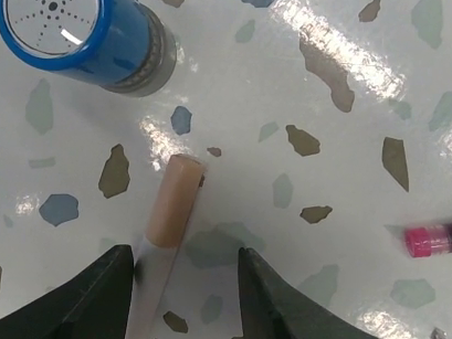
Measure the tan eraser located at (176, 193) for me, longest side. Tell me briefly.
It's about 1.3 inches long.
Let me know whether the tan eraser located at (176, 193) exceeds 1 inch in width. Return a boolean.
False
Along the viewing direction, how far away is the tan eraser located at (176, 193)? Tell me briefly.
The depth is 5.8 inches.
